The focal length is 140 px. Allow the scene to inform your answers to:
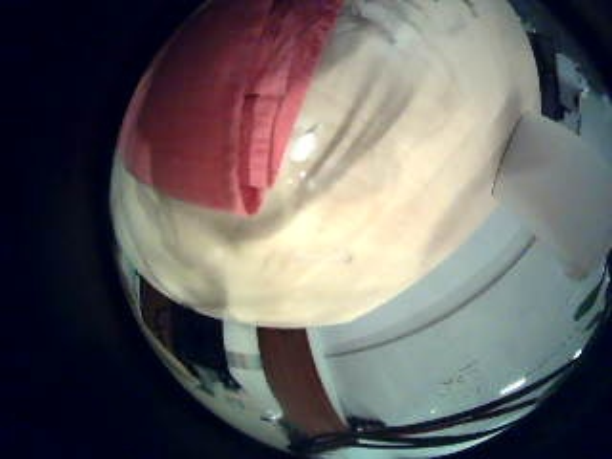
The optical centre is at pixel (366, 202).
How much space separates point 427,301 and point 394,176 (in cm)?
83.0

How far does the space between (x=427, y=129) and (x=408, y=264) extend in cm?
20.1

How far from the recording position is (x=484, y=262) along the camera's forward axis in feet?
1.704

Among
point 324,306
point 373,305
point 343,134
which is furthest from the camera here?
point 373,305

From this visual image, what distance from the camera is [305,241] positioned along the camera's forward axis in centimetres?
10.5

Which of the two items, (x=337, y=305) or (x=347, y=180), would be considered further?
(x=337, y=305)

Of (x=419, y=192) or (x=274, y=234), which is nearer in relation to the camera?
(x=274, y=234)

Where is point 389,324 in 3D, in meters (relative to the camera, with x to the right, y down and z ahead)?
(0.138, 0.770, 0.725)

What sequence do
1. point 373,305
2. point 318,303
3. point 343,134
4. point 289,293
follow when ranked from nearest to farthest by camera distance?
point 343,134
point 289,293
point 318,303
point 373,305

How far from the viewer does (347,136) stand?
0.071 meters

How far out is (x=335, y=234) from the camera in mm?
112

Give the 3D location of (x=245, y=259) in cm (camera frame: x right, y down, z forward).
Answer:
(-10.3, 4.8, 9.3)

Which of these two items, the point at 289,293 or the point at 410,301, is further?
the point at 410,301

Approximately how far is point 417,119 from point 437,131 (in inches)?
0.77

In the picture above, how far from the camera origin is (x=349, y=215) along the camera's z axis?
0.104 meters

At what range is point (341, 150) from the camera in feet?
0.243

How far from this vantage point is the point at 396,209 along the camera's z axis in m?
0.120

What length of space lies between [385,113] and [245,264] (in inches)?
6.26

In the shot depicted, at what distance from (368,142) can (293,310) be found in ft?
0.917

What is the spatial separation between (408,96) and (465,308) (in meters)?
0.844

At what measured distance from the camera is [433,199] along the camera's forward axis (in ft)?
0.435

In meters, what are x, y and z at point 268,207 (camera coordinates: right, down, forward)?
(-0.060, 0.003, 0.077)

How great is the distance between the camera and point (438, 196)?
0.132m
